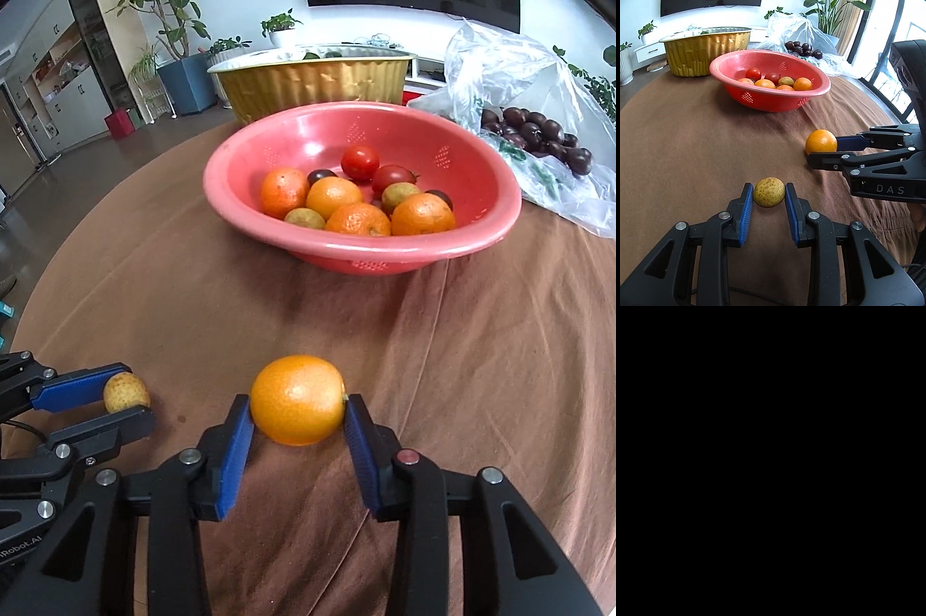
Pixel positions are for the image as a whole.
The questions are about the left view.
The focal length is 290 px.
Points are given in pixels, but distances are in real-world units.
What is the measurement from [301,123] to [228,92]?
108 millimetres

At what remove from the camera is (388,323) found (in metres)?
0.141

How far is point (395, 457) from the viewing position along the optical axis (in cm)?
7.2

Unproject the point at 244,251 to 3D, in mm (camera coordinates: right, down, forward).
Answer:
(-40, -36, 180)

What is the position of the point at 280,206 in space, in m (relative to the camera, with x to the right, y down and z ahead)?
(-0.016, -0.059, 0.162)

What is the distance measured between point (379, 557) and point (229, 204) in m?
0.164

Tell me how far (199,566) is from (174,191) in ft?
0.938

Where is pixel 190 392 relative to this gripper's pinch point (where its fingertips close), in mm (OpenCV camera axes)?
(-55, -4, 5)

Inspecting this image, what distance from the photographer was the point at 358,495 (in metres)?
0.098

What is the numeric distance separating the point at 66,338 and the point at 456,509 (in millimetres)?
248

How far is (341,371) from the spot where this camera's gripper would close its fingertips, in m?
0.025

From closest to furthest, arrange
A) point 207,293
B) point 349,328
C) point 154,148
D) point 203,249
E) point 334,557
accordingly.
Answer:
1. point 334,557
2. point 349,328
3. point 207,293
4. point 203,249
5. point 154,148

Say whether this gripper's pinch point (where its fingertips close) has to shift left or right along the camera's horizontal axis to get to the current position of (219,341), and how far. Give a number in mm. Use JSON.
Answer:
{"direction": "left", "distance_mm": 43}

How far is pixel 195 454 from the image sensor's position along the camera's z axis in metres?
0.071

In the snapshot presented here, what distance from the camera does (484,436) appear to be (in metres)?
0.103

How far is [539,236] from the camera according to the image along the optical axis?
166 mm

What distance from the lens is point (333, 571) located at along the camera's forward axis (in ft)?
0.261

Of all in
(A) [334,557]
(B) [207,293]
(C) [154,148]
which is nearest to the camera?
(A) [334,557]

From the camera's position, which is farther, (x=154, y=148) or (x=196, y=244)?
(x=154, y=148)

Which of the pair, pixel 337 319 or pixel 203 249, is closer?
pixel 337 319

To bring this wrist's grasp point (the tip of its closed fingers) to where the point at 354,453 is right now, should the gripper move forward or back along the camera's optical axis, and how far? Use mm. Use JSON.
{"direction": "back", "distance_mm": 35}

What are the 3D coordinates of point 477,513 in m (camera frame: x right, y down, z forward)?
(0.045, 0.052, 0.051)

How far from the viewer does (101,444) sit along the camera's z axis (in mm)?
92

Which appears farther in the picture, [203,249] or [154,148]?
[154,148]

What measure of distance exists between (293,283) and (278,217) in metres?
0.042

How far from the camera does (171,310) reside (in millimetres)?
161

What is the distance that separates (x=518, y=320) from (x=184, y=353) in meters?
0.186
